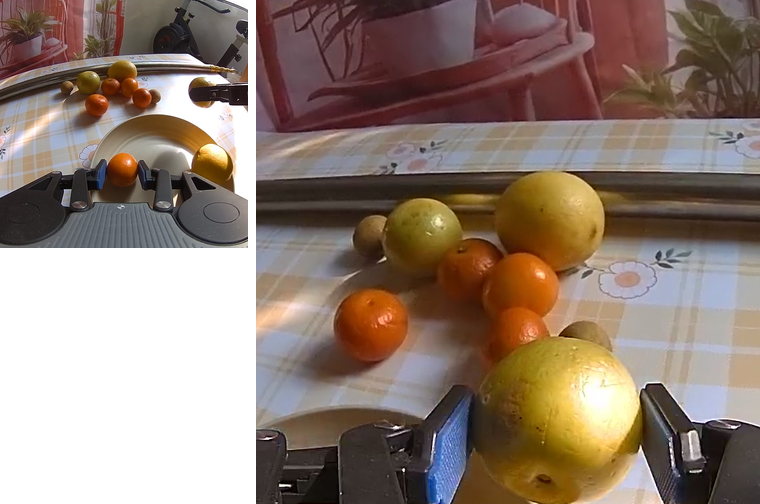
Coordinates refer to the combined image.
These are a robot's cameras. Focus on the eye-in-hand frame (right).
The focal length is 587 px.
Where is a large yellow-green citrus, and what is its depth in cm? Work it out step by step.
Pixel: (558, 422)
Edge pixels: (473, 421), (641, 421)
Apparent size = 641 - 473 = 168 px
Actual size ≈ 3.7 cm
Depth = focal length × actual size / apparent size = 587 × 3.7 / 168 = 12.9 cm
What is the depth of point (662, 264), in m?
0.320
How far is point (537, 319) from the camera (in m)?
0.267
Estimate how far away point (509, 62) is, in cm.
72.5
